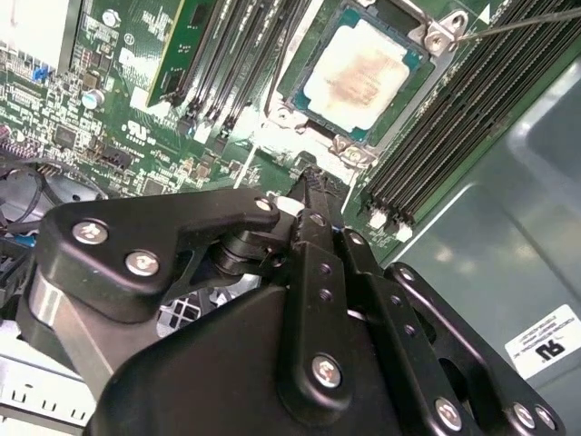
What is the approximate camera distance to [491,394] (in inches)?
3.35

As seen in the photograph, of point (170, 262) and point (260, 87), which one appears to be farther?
point (260, 87)

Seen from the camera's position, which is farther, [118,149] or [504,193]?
[118,149]

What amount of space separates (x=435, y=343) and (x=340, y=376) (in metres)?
0.053

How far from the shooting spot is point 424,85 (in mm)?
188

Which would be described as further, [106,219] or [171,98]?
[171,98]

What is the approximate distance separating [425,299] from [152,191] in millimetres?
185

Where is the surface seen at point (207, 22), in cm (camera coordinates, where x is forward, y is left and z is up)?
(17.1, 3.9, 9.3)

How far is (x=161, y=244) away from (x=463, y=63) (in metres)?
0.178

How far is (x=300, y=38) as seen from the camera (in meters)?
0.178

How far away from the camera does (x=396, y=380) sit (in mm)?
74

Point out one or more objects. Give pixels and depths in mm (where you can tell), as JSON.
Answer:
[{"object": "thin metal lever", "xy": [530, 21]}, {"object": "cpu", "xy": [355, 75], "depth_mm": 181}]

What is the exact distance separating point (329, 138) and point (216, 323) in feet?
0.504

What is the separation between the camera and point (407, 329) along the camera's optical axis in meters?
0.086

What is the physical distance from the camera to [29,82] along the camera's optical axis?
197 mm

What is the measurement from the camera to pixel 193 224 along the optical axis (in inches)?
3.48

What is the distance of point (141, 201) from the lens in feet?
0.279

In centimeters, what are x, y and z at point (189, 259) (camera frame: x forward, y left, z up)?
(9.7, 2.7, -1.2)
